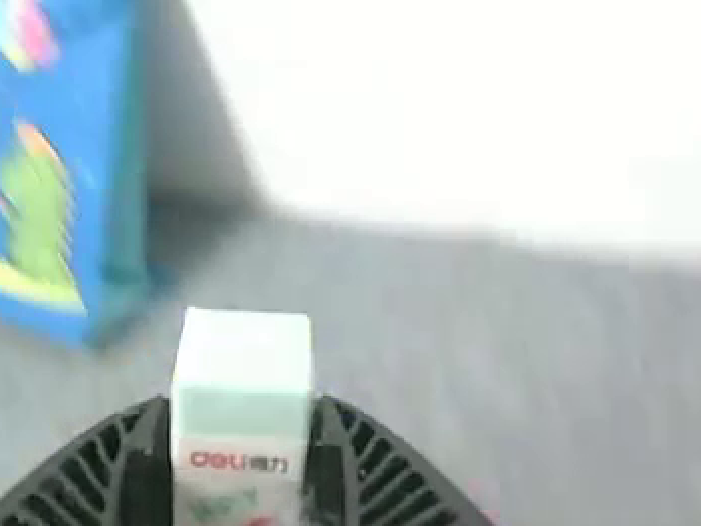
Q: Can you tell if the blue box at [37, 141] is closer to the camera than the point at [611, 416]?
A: No
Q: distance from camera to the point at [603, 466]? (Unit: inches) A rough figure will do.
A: Close to 16 in.
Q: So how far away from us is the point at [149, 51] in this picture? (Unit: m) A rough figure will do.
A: I'd estimate 0.62 m.
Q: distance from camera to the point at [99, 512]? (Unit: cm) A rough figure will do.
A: Looks like 10 cm.
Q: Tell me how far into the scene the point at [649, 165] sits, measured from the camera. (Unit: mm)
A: Close to 482 mm.
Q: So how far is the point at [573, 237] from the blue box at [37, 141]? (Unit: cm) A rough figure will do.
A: They're about 35 cm apart.
